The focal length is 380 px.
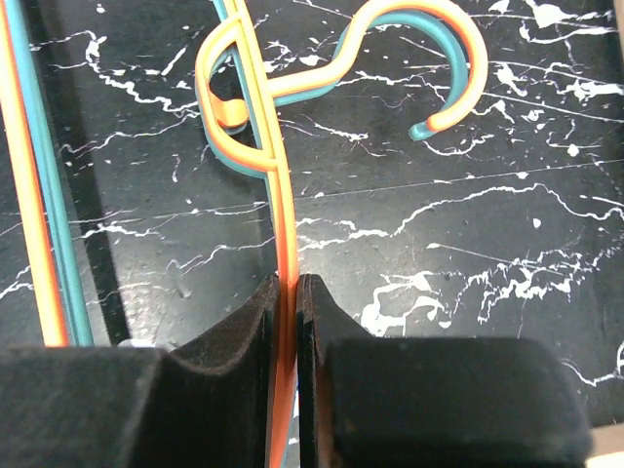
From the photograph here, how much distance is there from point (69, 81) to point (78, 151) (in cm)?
3.3

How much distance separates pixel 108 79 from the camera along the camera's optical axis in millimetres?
177

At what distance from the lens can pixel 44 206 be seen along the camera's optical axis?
0.521 feet

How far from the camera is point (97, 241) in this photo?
0.556 feet

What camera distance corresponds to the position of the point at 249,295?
17.7 cm

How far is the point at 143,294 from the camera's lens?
0.559 feet

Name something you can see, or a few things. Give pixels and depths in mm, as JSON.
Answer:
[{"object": "black white-veined mat", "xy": [468, 224], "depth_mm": 198}]

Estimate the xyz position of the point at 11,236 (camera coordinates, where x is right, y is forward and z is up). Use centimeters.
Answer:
(-13.1, 16.4, 0.1)

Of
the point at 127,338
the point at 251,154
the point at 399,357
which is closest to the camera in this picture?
the point at 399,357

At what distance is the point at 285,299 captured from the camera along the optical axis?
0.13 metres

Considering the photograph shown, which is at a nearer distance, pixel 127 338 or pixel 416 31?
pixel 127 338

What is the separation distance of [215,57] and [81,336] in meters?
0.12

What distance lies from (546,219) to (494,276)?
4.4 centimetres

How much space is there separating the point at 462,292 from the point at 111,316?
16.6cm

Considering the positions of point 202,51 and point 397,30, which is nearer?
point 202,51

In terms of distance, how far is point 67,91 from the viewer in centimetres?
17.4

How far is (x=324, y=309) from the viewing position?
102 mm

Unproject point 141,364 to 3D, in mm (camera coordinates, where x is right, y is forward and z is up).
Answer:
(-15, 32, -11)
